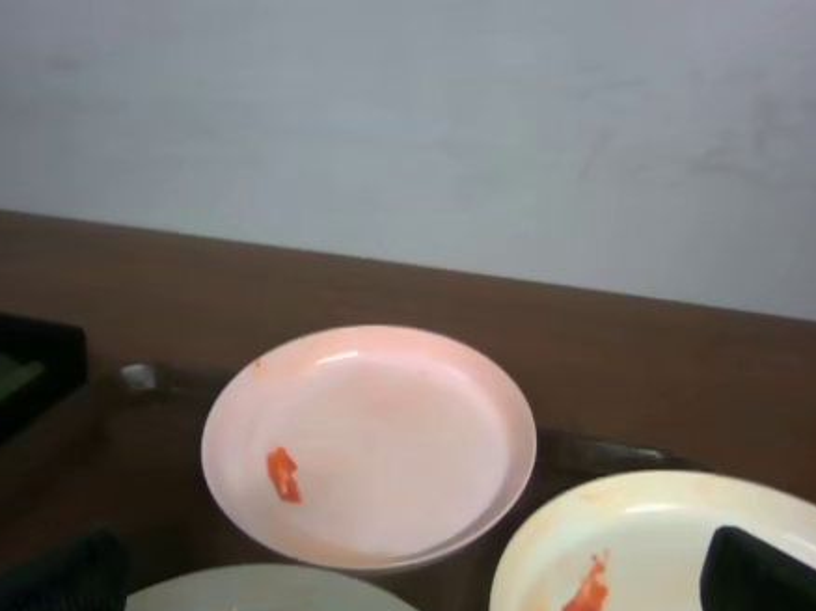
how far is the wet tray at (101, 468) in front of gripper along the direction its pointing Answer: About 0.209 m.
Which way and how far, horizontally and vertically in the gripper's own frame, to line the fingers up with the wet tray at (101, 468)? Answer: 0.180 m to the left, 0.144 m down.
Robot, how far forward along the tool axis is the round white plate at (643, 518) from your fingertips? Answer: About 0.171 m.
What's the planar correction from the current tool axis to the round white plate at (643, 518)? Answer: 0.118 m to the right, 0.144 m down.
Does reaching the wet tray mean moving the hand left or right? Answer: Left.
